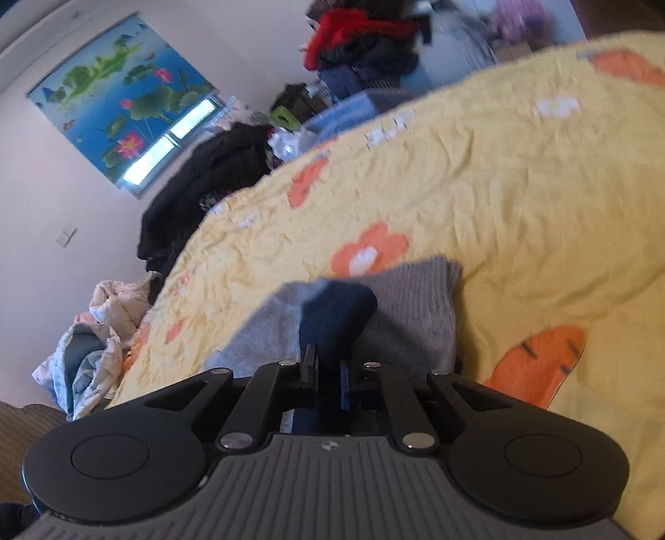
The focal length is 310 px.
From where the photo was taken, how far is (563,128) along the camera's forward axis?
0.205m

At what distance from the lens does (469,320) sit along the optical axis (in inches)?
7.07

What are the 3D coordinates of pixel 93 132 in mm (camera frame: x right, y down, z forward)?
(-1801, -1114, 1657)

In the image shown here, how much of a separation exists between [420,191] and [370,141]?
0.231m

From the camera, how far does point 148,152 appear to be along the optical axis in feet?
6.497

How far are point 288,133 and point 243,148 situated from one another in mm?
168

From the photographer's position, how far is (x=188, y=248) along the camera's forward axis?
0.829 meters

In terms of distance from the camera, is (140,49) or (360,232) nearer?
(360,232)

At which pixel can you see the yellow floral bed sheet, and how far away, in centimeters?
[520,200], 20.5 centimeters

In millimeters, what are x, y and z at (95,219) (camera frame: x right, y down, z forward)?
(-1705, -426, 1764)

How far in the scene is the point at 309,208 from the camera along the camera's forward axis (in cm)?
47.5

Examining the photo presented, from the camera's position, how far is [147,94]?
74.21 inches

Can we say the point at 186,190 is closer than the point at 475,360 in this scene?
No

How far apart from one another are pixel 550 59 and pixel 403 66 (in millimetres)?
1271

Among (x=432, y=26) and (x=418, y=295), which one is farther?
(x=432, y=26)

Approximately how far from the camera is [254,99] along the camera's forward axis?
250.0 cm

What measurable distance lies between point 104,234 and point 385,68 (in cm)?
213.4

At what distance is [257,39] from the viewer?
2.122 meters
